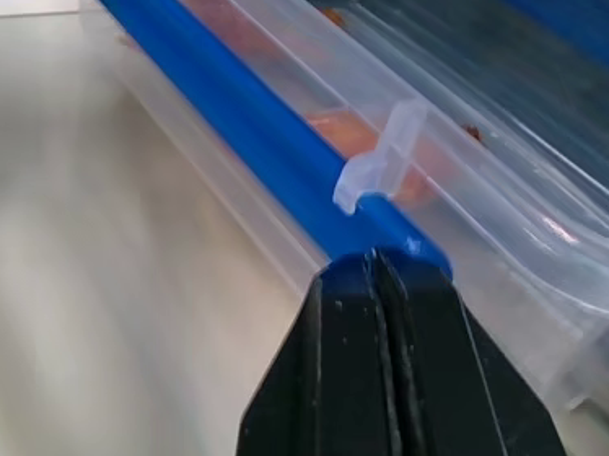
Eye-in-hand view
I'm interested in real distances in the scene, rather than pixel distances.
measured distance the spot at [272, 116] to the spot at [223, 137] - 2 cm
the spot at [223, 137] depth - 14 cm
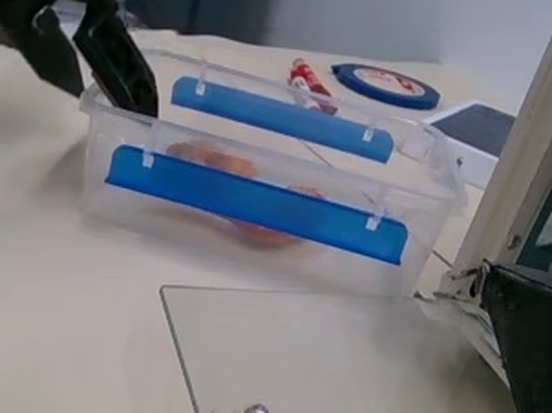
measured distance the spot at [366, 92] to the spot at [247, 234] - 40 cm
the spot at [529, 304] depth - 9 cm
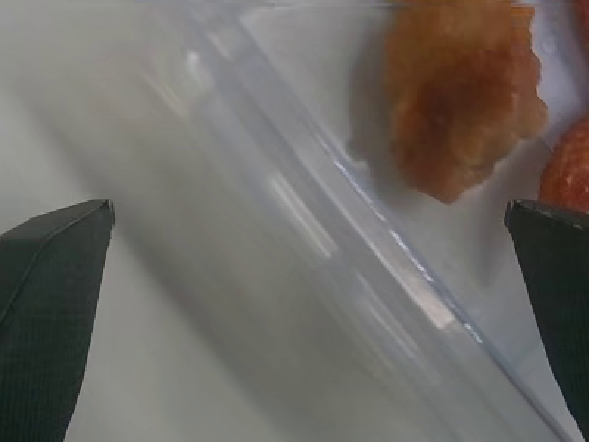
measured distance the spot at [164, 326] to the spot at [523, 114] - 9 cm
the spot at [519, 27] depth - 14 cm
